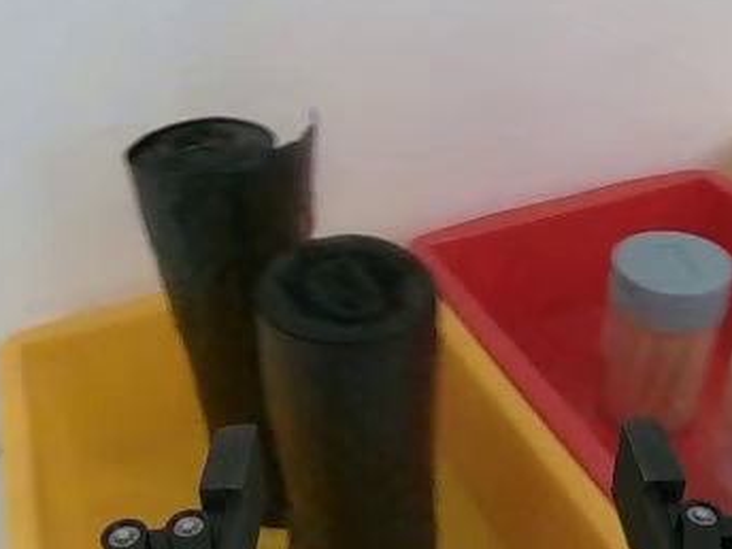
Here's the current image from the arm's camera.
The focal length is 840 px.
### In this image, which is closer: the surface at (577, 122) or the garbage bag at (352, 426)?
the garbage bag at (352, 426)

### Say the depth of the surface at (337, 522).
About 21.9 centimeters from the camera.

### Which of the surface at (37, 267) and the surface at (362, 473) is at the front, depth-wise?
It looks like the surface at (362, 473) is nearer.

